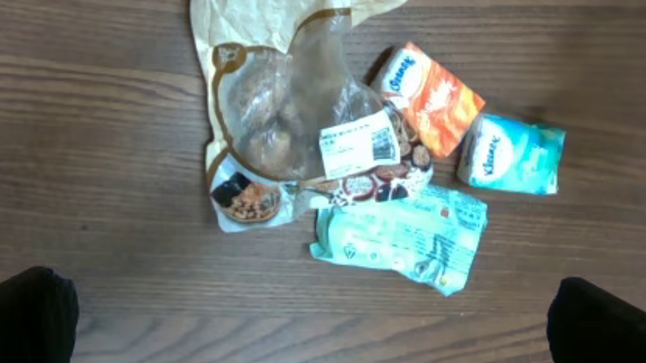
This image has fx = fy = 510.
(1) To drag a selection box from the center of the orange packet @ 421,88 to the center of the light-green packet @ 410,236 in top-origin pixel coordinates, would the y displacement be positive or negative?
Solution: Positive.
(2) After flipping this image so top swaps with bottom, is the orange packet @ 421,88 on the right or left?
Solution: Right.
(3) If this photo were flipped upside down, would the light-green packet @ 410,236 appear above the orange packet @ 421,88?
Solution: Yes.
